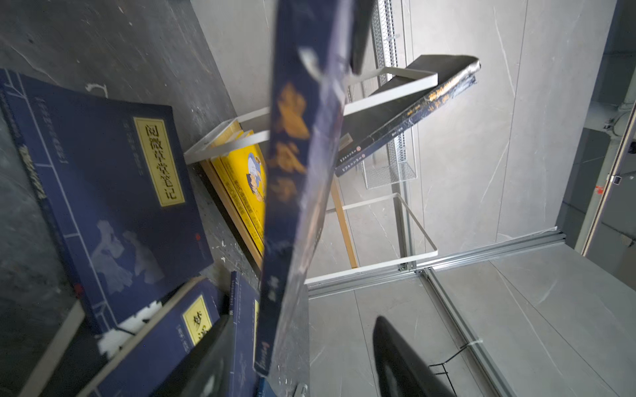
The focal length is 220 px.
Input: Someone told to hand over the left one of the navy book at (100,148) and the yellow book at (243,163), as seen in this photo, gives the navy book at (100,148). Was that wrong?
[A] no
[B] yes
Output: A
Input: Someone behind the camera has a finger on the yellow book at (243,163). Should I tell them to slide it right or left to reach the navy book at (100,148)?
[A] left
[B] right
Output: A
Input: To make 'the yellow book at (243,163) is ___ the camera than the navy book at (100,148)' true, which would you put in the blank, closer to or farther from?
[A] farther from
[B] closer to
Output: A
